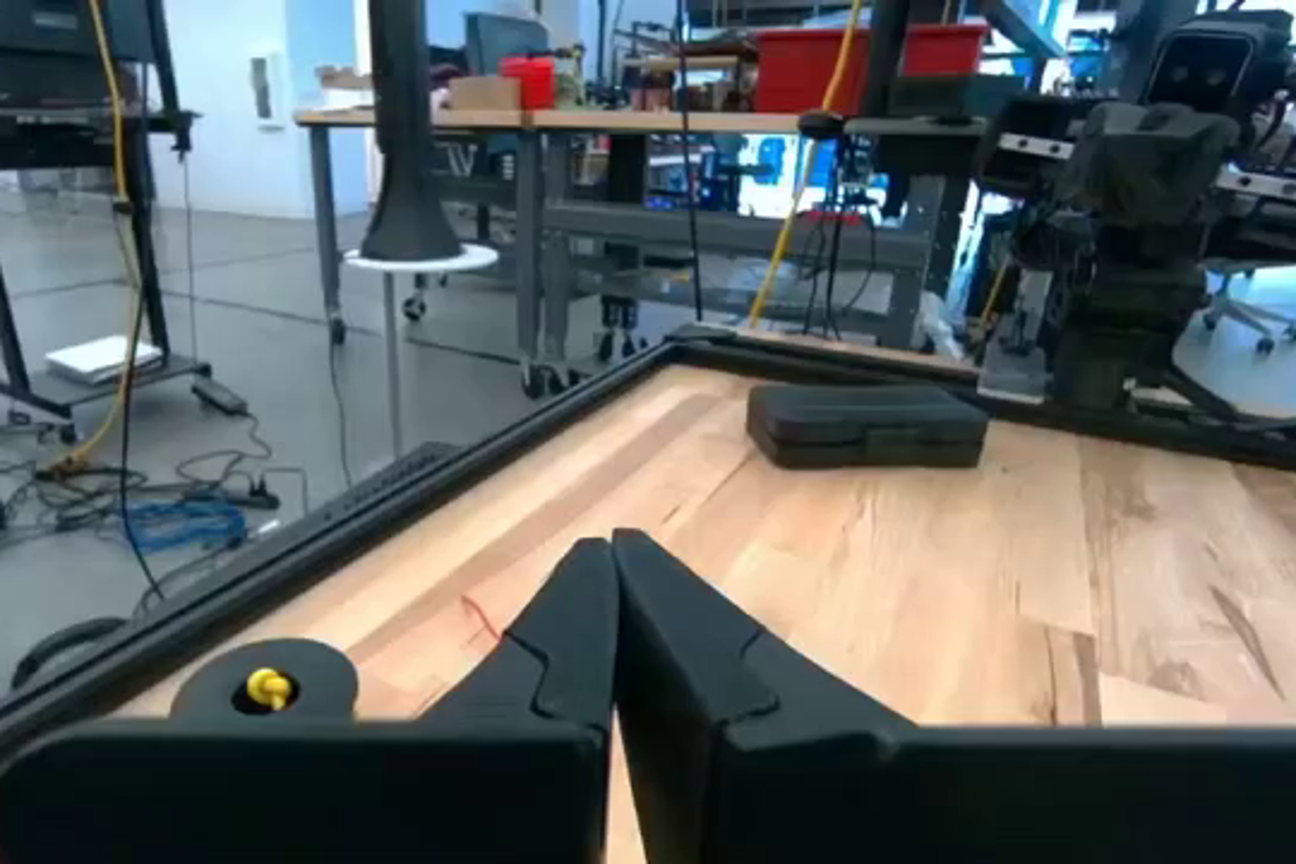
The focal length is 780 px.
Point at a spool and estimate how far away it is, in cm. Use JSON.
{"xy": [212, 697], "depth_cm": 28.6}
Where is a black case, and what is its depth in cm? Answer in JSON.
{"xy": [819, 428], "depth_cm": 55.5}
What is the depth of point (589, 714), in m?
0.059
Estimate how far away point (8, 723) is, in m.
0.293
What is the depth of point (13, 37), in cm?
213.8
